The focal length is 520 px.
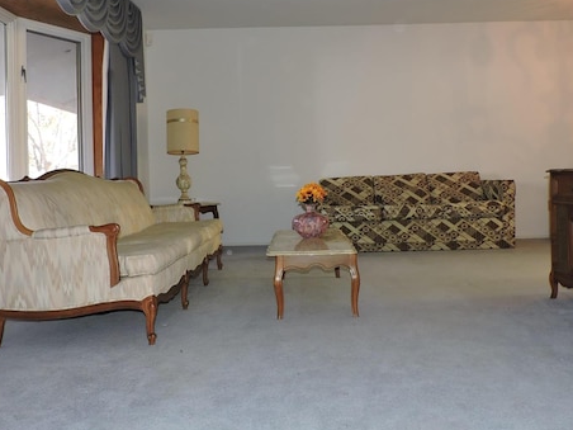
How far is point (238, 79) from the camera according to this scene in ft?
20.4

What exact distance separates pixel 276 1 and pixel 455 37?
2368mm

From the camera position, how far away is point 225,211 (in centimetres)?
633

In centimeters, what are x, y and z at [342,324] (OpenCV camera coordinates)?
(31, 60, 292)

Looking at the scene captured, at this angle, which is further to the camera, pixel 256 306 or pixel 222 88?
pixel 222 88

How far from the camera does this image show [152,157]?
636cm

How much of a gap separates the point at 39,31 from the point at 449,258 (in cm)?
429

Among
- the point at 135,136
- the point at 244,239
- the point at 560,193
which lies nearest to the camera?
the point at 560,193

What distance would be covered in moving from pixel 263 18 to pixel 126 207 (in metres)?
3.04

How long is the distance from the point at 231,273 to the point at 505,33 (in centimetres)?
440

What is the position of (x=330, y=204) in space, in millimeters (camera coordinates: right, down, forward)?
(492, -119, 5848)

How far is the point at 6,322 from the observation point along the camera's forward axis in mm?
3156

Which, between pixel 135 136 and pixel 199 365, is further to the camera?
pixel 135 136

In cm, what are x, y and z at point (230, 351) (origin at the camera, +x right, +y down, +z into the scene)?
(-27, 64, 250)

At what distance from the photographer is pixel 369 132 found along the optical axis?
6.26 metres

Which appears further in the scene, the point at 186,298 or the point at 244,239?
the point at 244,239

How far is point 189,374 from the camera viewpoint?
222 cm

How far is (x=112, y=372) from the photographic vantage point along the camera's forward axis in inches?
89.4

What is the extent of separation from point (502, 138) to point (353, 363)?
4872mm

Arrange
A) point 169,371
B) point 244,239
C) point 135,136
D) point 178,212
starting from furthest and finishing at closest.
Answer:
point 244,239 → point 135,136 → point 178,212 → point 169,371

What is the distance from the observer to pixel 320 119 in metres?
6.24

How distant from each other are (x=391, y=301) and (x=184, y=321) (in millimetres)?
1320

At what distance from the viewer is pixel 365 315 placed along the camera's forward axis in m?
3.08
